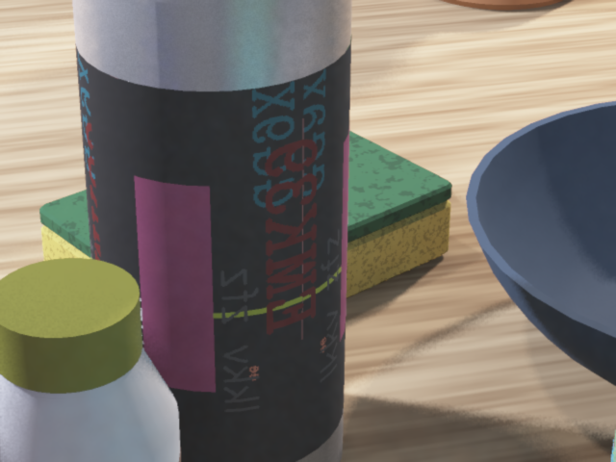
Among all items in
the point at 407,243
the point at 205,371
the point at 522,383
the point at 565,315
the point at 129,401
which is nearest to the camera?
the point at 129,401

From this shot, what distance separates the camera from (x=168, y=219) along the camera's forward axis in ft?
1.153

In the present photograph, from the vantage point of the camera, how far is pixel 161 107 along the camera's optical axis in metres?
0.338

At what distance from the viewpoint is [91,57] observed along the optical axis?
1.132ft

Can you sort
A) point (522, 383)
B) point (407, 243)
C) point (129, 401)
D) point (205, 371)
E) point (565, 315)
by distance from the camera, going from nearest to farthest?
point (129, 401)
point (205, 371)
point (565, 315)
point (522, 383)
point (407, 243)

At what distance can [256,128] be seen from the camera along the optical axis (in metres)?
0.341

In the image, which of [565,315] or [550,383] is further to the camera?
[550,383]

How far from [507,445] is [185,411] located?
98 millimetres

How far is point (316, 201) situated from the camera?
0.360 metres

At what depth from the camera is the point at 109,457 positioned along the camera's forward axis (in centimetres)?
30.4

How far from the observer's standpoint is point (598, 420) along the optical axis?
0.434 metres

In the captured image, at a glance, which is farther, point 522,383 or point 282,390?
point 522,383

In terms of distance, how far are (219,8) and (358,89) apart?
307 millimetres

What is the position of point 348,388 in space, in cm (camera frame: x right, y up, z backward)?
(1.2, -4.6, -44.6)

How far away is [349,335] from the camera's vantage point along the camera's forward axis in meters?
0.470

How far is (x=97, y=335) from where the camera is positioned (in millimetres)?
296

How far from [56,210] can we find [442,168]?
6.11 inches

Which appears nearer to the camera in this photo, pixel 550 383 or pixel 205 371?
pixel 205 371

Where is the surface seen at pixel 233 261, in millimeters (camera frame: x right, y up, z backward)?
(-17, -7, -356)

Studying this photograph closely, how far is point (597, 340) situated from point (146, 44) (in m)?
0.144

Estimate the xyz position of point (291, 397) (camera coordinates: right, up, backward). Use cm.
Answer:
(-0.4, -4.1, -38.1)

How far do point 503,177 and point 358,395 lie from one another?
0.284 ft

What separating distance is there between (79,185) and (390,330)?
14.3 centimetres
